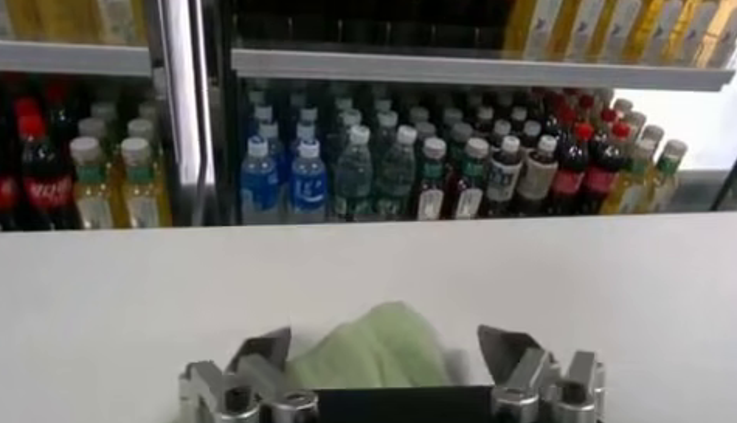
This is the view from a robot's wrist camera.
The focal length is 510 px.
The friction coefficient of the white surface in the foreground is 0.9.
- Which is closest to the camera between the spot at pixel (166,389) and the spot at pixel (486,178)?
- The spot at pixel (166,389).
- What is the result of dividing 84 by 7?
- The result of dividing 84 by 7 is 12.
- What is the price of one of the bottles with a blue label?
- The price of the bottle cannot be determined from the photo.
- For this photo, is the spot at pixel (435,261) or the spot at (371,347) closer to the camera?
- The spot at (371,347).
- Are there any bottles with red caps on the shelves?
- Yes, several bottles on the shelves have red caps.
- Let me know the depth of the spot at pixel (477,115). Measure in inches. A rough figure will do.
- 40 inches.
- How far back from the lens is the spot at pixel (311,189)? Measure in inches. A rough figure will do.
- 34 inches.
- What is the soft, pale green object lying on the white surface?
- It appears to be a piece of cloth.
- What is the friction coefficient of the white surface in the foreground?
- The friction coefficient of the white surface is 0.9.
